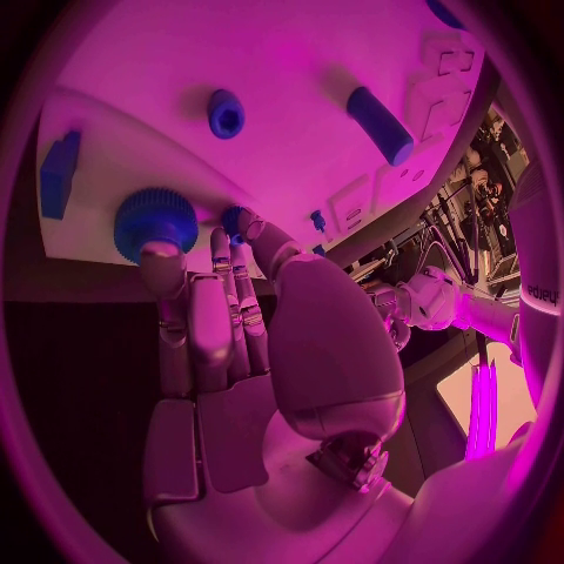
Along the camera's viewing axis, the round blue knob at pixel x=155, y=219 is 7.4 cm out.
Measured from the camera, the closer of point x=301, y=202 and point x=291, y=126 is point x=291, y=126.
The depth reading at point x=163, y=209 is 7.4 cm.
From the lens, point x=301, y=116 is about 6.8 cm away.
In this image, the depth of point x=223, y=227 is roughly 11.7 cm.
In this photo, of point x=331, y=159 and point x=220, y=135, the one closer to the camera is point x=220, y=135.
